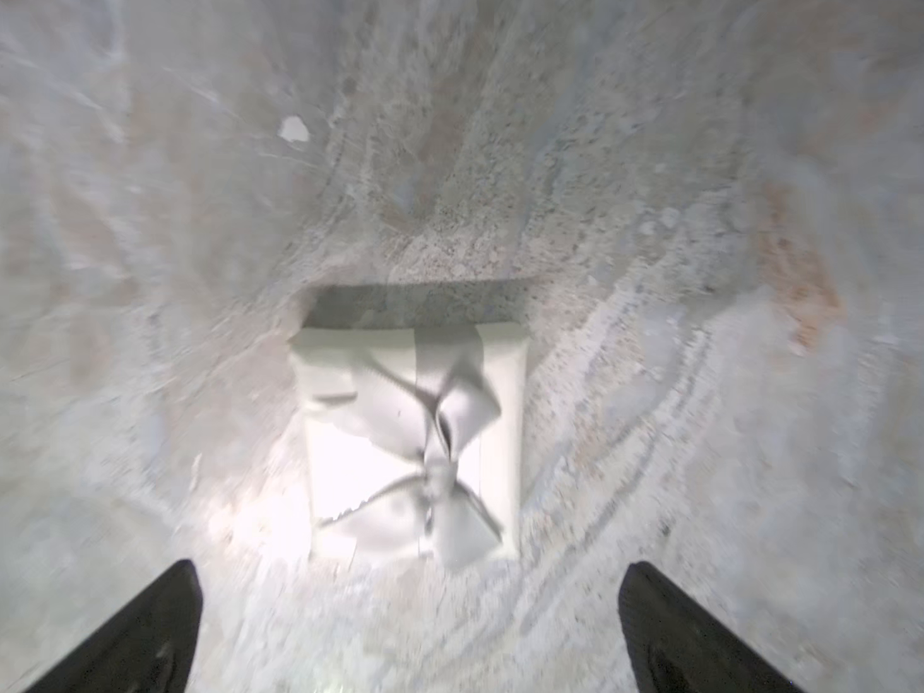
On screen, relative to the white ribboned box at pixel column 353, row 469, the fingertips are lower.
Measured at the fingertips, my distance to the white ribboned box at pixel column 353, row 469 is 2 inches.
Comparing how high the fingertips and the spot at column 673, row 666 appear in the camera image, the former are higher.
